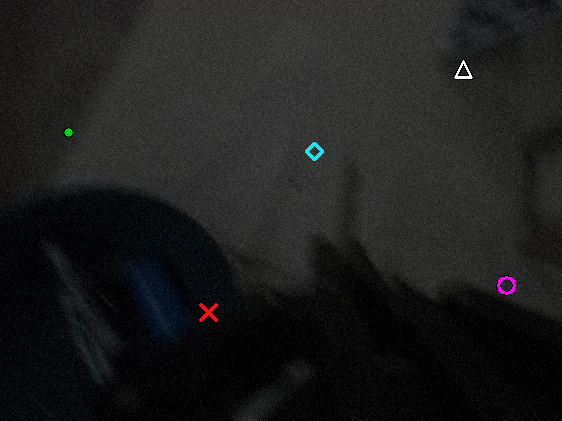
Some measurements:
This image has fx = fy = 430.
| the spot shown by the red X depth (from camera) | 289 millimeters |
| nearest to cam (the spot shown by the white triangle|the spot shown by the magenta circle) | the spot shown by the magenta circle |
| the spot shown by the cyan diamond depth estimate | 394 millimeters |
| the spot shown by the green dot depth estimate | 1157 millimeters |
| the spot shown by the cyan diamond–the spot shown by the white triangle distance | 227 millimeters |
